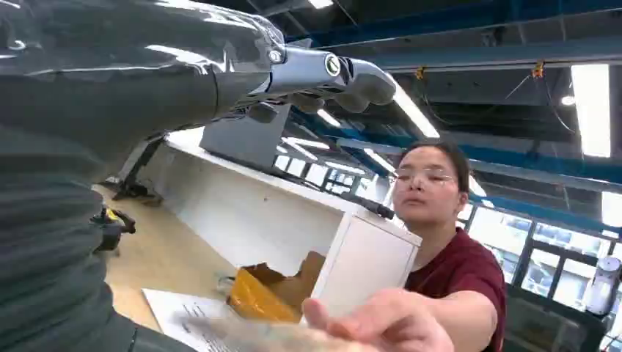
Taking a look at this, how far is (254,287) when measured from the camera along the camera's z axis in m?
0.554
